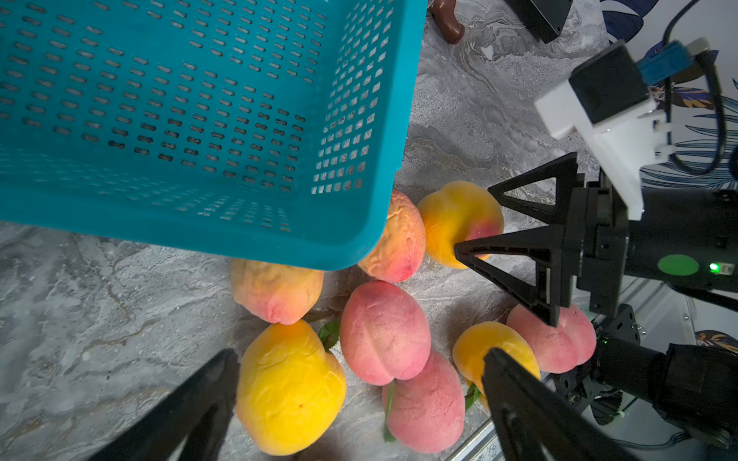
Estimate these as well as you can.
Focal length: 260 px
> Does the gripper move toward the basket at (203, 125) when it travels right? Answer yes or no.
no
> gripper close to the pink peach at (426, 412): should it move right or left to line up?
right
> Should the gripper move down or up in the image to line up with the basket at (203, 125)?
up
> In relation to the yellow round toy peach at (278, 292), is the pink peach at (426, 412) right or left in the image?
right
